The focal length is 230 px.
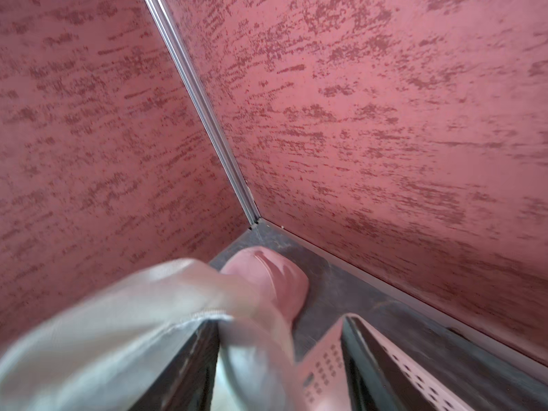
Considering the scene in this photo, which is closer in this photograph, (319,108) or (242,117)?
(319,108)

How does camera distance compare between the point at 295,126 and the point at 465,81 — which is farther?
the point at 295,126

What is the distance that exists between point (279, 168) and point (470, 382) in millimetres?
453

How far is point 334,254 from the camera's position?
56.9 cm

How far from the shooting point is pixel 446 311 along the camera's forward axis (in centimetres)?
38.4

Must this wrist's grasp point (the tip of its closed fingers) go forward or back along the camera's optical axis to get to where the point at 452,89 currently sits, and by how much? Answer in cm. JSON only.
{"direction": "forward", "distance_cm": 11.8}

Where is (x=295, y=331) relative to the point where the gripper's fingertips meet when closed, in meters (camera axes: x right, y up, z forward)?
(0.039, -0.170, 0.338)

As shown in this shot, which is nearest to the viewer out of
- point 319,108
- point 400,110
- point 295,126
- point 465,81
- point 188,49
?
point 465,81

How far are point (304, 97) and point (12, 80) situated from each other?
1.781ft

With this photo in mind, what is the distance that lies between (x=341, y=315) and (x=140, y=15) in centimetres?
73.4

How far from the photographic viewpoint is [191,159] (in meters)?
0.659

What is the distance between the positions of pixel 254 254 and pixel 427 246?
0.992 ft

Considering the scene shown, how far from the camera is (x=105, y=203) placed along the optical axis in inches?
22.07

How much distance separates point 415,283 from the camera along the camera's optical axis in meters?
0.404

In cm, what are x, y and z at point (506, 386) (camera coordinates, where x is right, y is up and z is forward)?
(29.0, -21.0, 28.7)

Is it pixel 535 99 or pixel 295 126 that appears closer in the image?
pixel 535 99

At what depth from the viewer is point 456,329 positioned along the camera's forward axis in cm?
35.5

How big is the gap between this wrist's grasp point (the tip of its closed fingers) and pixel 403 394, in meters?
0.047

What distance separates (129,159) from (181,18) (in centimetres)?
32.3

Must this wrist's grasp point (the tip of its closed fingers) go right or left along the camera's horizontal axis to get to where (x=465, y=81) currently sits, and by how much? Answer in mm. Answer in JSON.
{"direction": "right", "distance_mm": 172}

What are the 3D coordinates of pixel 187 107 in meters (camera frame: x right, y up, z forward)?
(-0.234, 0.247, 0.622)

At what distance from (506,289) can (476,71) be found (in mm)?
253

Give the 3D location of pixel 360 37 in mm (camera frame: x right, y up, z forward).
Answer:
(95, 172, 248)

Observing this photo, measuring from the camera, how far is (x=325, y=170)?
417mm

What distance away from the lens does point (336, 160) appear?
0.383 meters

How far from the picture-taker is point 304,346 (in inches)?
16.01

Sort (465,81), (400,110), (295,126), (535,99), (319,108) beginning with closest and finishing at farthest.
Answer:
(535,99) < (465,81) < (400,110) < (319,108) < (295,126)
